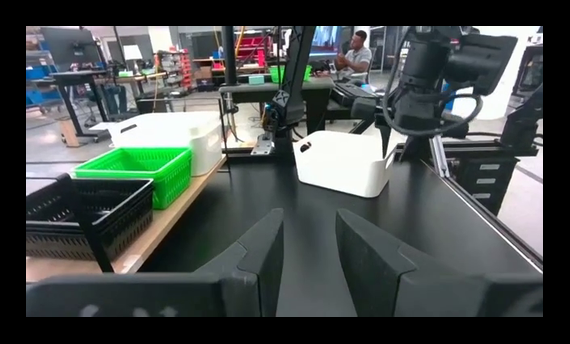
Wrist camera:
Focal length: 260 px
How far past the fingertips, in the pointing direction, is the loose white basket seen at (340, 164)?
~37.8 cm
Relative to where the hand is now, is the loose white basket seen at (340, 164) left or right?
right
